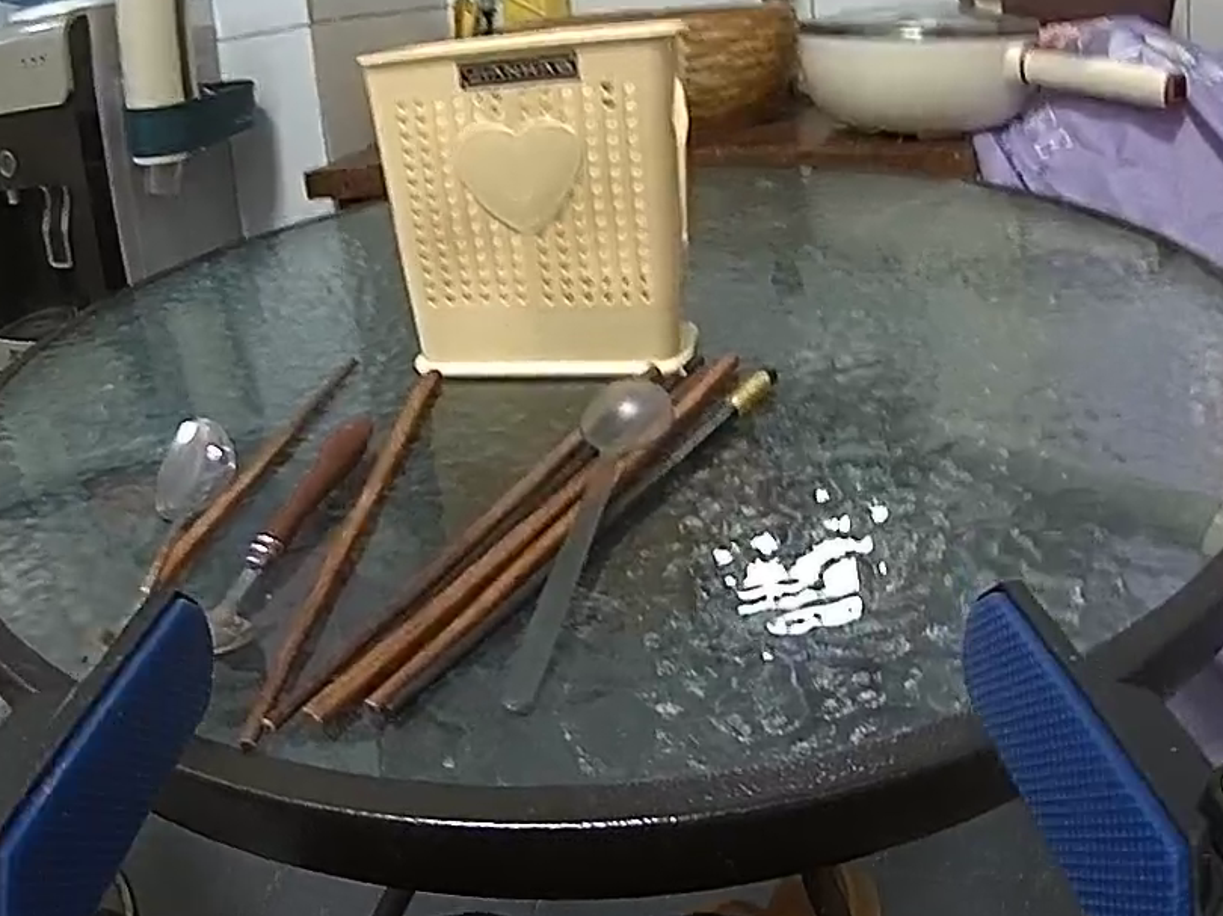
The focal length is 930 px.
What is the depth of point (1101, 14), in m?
0.968
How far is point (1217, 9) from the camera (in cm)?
110.8
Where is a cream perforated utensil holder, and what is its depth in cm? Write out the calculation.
Location: (529, 154)
Opposite edges: (520, 33), (538, 374)
Span in pixels = √((538 − 520)² + (374 − 33)²) = 341 px
True span ≈ 15.8 cm
Distance from the camera = focal length × true span / span in pixels = 930 × 15.8 / 341 = 43.1 cm
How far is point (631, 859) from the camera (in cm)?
18.8
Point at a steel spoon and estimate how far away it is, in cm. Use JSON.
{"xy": [630, 414], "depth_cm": 35.0}
